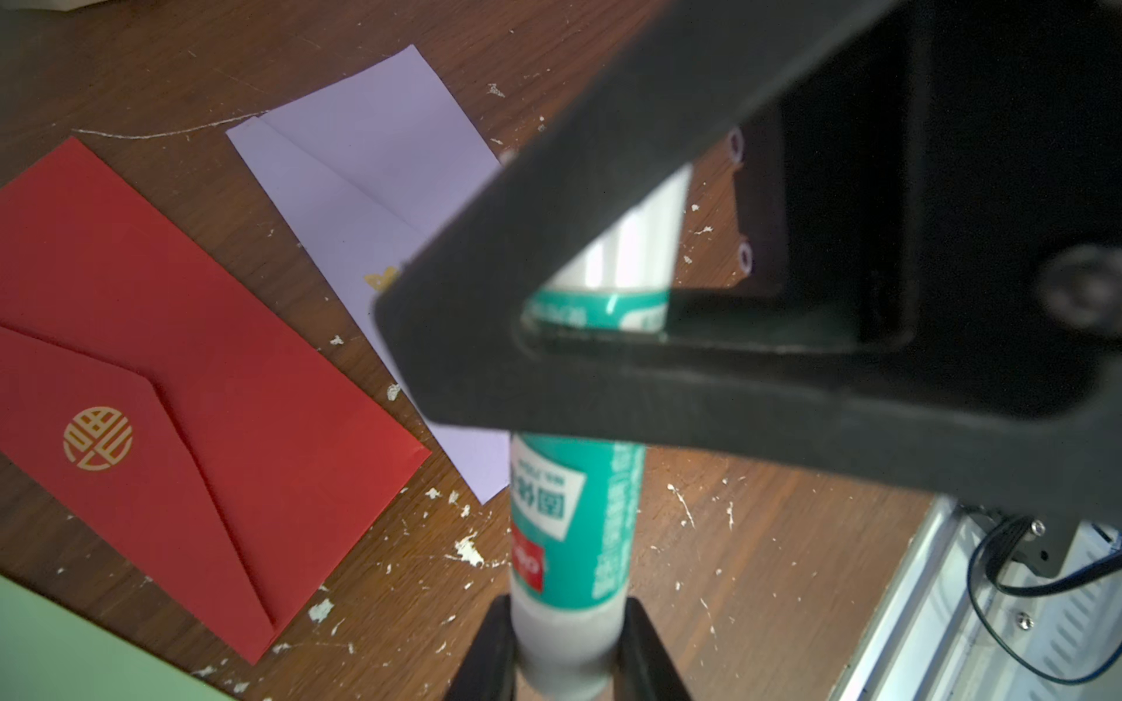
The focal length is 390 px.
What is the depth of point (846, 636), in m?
0.228
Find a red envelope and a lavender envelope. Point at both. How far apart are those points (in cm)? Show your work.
Red envelope: at (177, 417), depth ≈ 17.5 cm
Lavender envelope: at (368, 159), depth ≈ 20.9 cm
Offset in the image plane ≈ 14.2 cm
Depth offset = 20.9 − 17.5 = 3.4 cm
Straight-line distance = √(offset in the image plane² + depth offset²) = √(14.2² + 3.4²) = 14.6 cm
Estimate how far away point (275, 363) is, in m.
0.186
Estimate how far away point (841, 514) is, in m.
0.240
